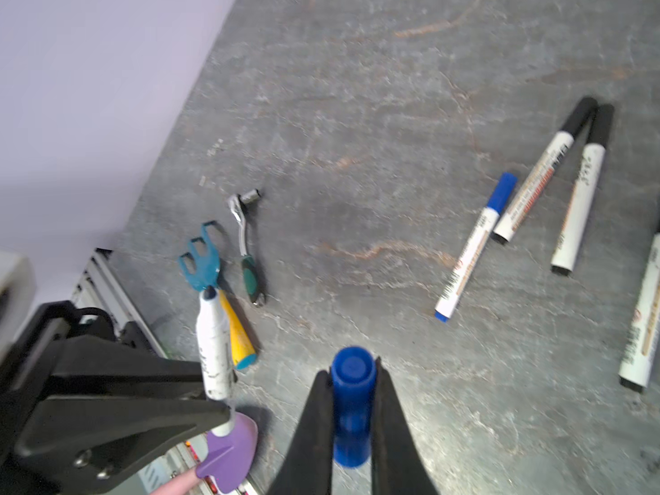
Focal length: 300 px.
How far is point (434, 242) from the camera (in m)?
0.298
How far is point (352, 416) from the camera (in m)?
0.083
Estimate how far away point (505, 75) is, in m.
0.305
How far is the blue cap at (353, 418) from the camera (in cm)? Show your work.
Physical span ≈ 3.6 cm
Opposite edges: (353, 346), (353, 468)
Span in the image = 468 − 346 = 122 px
Distance = focal length × physical span ÷ span in the image = 300 × 3.6 ÷ 122 = 8.9 cm
